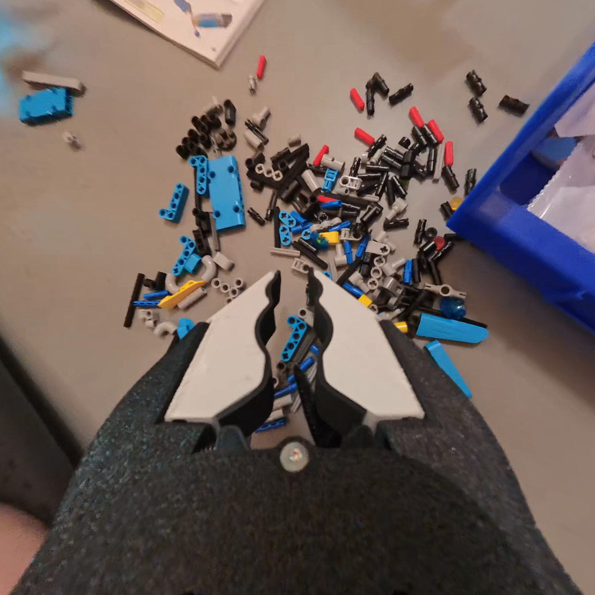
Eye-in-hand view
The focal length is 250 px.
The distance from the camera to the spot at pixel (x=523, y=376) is 15.3 centimetres.
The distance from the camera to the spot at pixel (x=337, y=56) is 18.8 centimetres.
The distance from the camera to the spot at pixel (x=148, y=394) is 6.9 centimetres.
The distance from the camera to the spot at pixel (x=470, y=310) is 16.1 centimetres.
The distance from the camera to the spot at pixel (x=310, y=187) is 18.0 centimetres.
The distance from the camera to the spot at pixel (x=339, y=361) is 7.8 centimetres.
